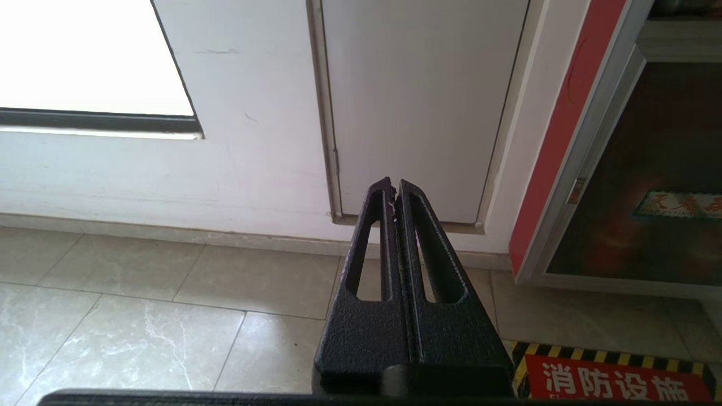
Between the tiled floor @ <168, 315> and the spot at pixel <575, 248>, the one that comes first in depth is the spot at pixel <575, 248>.
